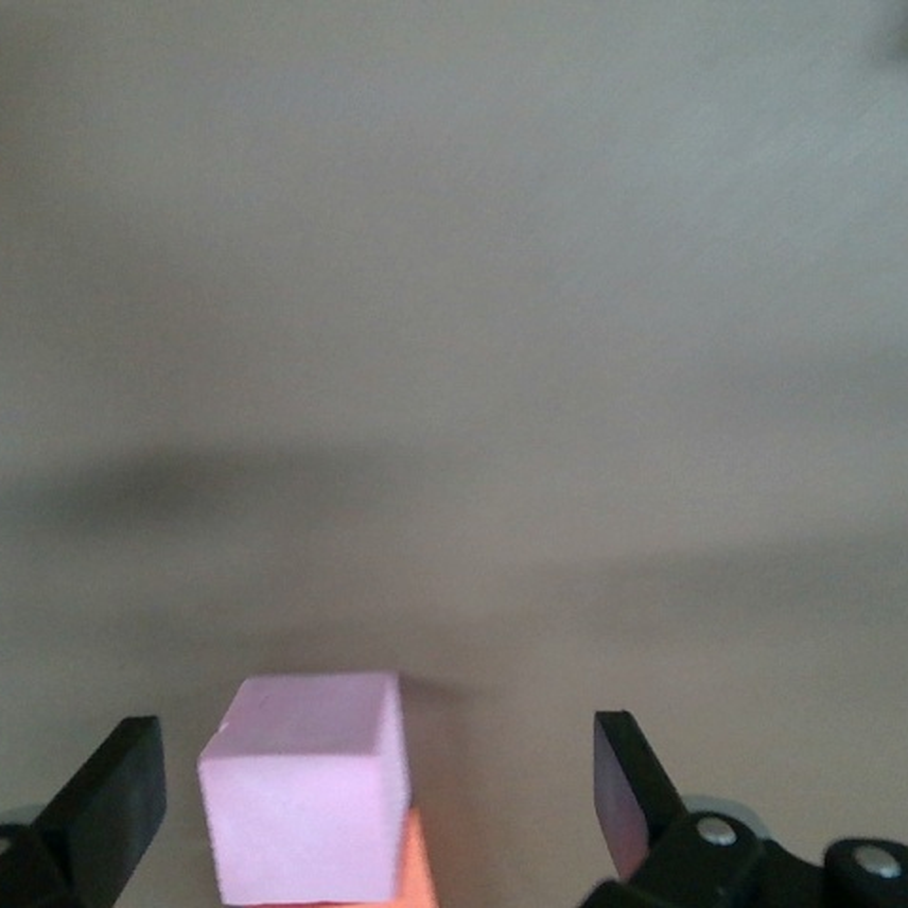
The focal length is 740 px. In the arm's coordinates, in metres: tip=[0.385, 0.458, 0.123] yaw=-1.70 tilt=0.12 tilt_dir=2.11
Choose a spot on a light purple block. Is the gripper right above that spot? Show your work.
Light purple block: at (301, 767)
Spot straight below the gripper: (430, 546)
Offset right in the picture ≈ -0.036 m
Offset up in the picture ≈ -0.053 m
Picture right, in the arm's axes = (cos(yaw), sin(yaw)) = (cos(-1.70), sin(-1.70)) = (-0.129, -0.992)
Picture up, in the arm's axes = (-sin(yaw), cos(yaw)) = (0.992, -0.129)
Move = offset right × picture right + offset up × picture up = -0.036 × (-0.129, -0.992) + (-0.053) × (0.992, -0.129) = (-0.048, 0.043) m
Target = tip + move = (0.385, 0.458) + (-0.048, 0.043) = (0.337, 0.501) m
Distance to move = √((-0.048)² + 0.043²) = 0.064 m
Lined up (within 0.02 m)? 0.064 ≥ 0.02, so no
